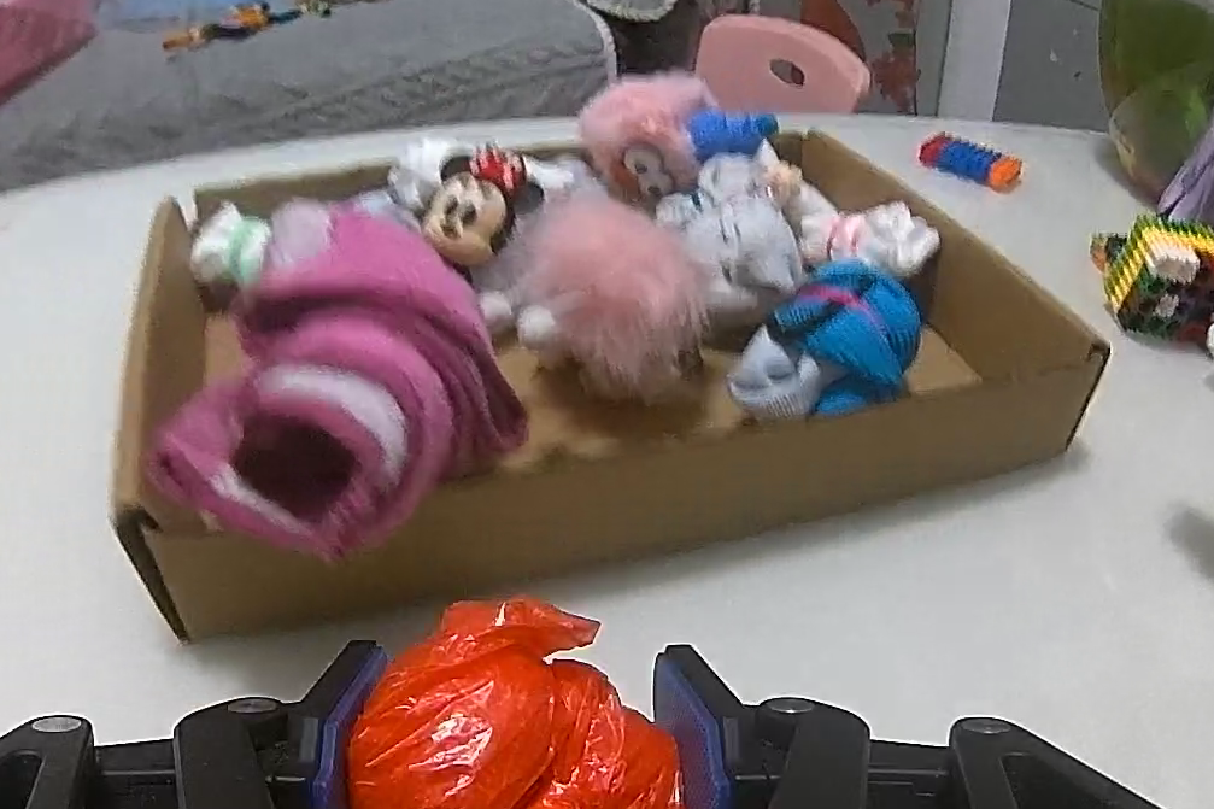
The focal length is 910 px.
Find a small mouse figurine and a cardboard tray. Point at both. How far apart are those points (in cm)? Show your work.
Small mouse figurine: pixel (486, 186), depth ~ 31.9 cm
Cardboard tray: pixel (607, 480), depth ~ 23.5 cm
Difference across the image ~ 11.1 cm
Depth difference = 31.9 - 23.5 = 8.4 cm
Total distance = sqrt(difference across the image**2 + depth difference**2) = sqrt(11.1**2 + 8.4**2) = 13.9 cm
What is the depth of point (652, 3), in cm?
109.1
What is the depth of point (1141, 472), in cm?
29.6
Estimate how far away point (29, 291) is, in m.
0.415
